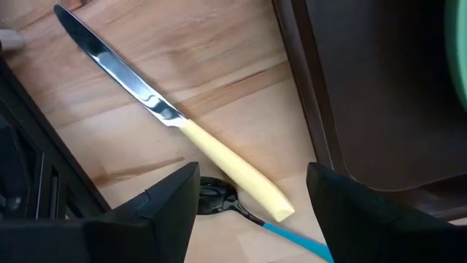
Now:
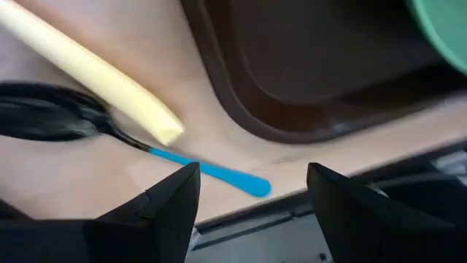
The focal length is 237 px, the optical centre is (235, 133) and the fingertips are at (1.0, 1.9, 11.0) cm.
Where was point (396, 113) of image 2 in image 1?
out of view
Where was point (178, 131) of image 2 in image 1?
[290, 211]
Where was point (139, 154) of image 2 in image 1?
[253, 227]
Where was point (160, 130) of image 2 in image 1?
[277, 210]
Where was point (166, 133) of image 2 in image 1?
[281, 212]
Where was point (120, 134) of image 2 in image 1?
[243, 210]
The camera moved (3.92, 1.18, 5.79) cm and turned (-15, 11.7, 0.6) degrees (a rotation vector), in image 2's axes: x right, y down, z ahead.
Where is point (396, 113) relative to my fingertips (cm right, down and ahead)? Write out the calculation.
Same point in image 1: out of view, so can't triangulate
Depth ≈ 15.2 cm
Right of the camera ≈ 10.5 cm
Down from the camera ≈ -1.3 cm
Offset = (right, down, depth) - fingertips = (10.5, -1.3, 15.2) - (1.0, 1.9, 11.0) = (9.5, -3.2, 4.2) cm
Would closing now pinch that exact spot? no
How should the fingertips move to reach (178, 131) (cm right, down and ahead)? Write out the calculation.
Same point in image 1: (290, 211)
Lens distortion: small
Corrected for the turn = (290, 211) rotated by (15, -11.7, -0.6) degrees = (239, 145)
Parallax in x = 239 - 178 = 61 px
Pixels from centre = 239 - 235 = 4 px
Depth = (focal length × move right - pixels from centre × move ahead) / parallax = (237 × 3.92 - 4 × 5.79) / 61 = (929.04 - 23.16) / 61 = 905.88 / 61 = 14.9 cm
Right of the camera = (x - centre x) × depth / focal length = (178 - 235) × 14.9 / 237 = -3.6 cm
Down from the camera = (y - centre y) × depth / focal length = (131 - 133) × 14.9 / 237 = -0.1 cm
Offset = (right, down, depth) - fingertips = (-3.6, -0.1, 14.9) - (1.0, 1.9, 11.0) = (-4.6, -2.0, 3.9) cm
Would closing now pinch that exact spot? no
